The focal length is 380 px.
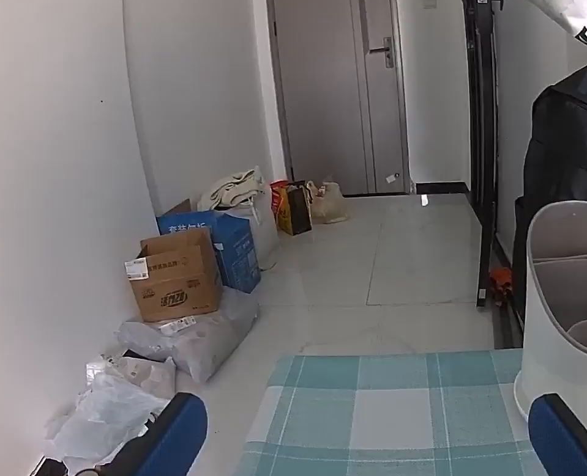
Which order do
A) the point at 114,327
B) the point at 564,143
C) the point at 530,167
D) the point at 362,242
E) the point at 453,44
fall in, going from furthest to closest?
the point at 453,44 > the point at 362,242 > the point at 114,327 > the point at 530,167 > the point at 564,143

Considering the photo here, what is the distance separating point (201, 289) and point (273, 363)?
309mm

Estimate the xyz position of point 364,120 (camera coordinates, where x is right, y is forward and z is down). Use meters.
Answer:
(0.444, 2.403, -0.796)

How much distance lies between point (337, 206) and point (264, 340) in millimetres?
1135

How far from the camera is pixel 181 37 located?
147.6cm

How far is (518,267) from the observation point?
610 millimetres

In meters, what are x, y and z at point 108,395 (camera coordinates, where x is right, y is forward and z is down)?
(-0.462, 0.772, 0.351)

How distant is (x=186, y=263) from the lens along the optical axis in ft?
3.55

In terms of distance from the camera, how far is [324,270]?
154.8 centimetres

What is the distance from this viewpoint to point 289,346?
1110 millimetres

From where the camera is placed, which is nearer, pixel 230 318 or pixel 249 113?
pixel 230 318

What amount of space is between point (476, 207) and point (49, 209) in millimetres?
2025

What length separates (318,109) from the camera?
2.46 meters

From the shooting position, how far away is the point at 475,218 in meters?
1.88

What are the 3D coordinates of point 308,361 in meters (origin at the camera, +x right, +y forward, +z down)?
(0.014, 0.390, 0.132)

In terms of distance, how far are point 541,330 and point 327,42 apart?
2479mm

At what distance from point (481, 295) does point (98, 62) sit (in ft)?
4.74

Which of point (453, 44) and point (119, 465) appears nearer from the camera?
point (119, 465)

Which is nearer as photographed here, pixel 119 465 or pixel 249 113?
pixel 119 465

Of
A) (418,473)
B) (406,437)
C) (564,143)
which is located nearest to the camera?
(418,473)

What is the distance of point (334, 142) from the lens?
2518mm

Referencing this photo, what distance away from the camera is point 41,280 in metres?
0.83

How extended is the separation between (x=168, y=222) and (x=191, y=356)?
54.9 cm
